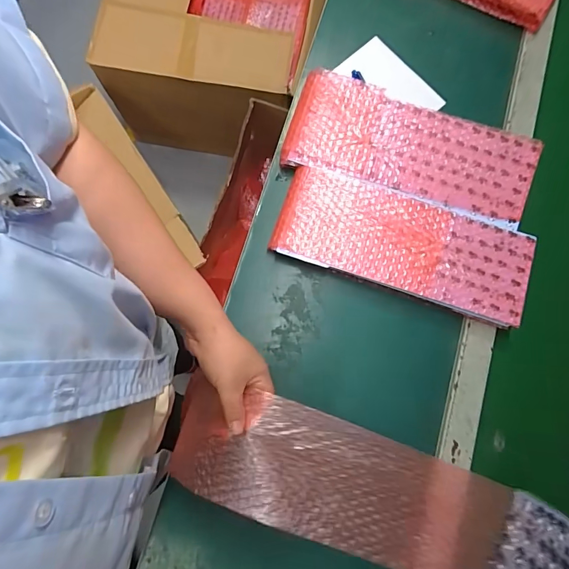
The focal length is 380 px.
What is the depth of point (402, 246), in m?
0.479
